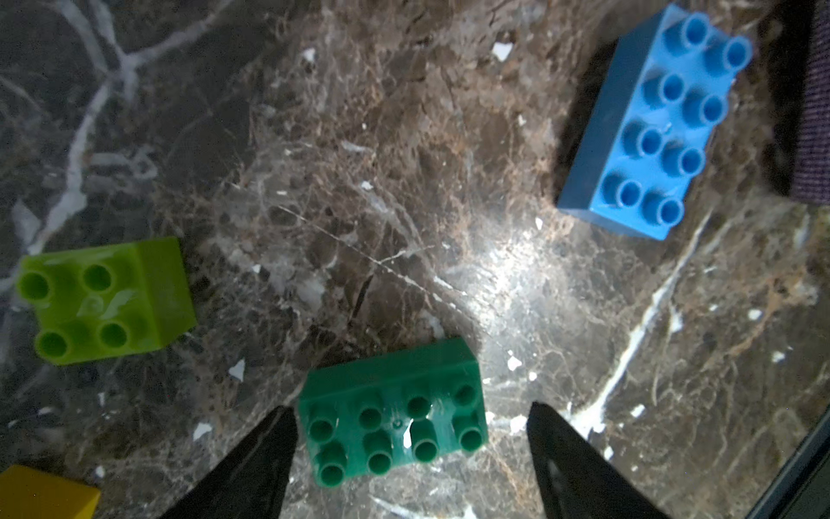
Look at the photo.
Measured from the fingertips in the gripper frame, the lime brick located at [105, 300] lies 8.8 cm left, 3.8 cm up and 0.7 cm forward.
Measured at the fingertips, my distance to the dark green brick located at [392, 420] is 0.9 cm.
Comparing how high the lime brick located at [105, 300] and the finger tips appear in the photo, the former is higher.
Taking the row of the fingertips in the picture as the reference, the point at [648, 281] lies above it.
